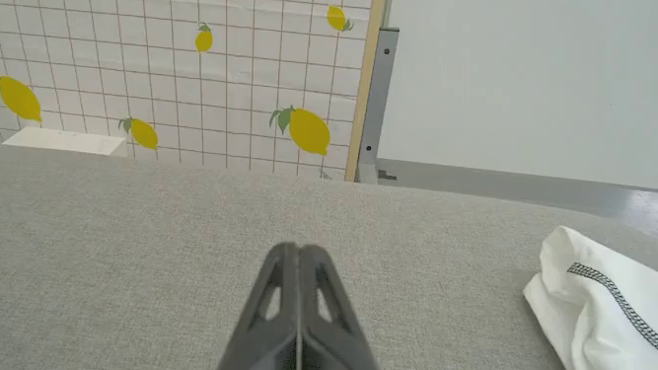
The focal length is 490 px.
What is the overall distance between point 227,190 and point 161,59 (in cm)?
59.2

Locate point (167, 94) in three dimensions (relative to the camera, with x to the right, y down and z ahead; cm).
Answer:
(-31.4, -17.6, 92.7)

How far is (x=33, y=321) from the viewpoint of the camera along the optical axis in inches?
9.87

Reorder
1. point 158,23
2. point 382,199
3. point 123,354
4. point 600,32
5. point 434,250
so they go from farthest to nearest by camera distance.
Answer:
1. point 600,32
2. point 158,23
3. point 382,199
4. point 434,250
5. point 123,354

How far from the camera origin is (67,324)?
0.253 meters

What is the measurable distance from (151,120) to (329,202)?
666 millimetres

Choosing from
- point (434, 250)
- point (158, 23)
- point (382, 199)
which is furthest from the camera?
point (158, 23)

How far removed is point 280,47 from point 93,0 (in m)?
0.346

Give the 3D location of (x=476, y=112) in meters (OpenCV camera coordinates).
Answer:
(0.320, -0.155, 1.108)

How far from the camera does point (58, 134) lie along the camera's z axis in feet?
3.139

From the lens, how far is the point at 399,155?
3.815ft

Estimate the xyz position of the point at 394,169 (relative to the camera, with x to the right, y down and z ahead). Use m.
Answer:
(0.157, -0.037, 1.220)

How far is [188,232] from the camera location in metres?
0.344

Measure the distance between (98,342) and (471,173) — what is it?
1.094 m

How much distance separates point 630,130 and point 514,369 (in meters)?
1.031

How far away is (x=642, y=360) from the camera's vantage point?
0.258 meters

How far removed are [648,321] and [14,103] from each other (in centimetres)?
108.8

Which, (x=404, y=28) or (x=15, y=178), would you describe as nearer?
(x=15, y=178)

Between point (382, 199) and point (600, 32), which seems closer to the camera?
point (382, 199)

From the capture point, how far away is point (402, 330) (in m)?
0.287

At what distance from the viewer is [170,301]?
279 mm

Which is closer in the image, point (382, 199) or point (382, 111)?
point (382, 199)

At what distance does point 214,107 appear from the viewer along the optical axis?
93.9 cm
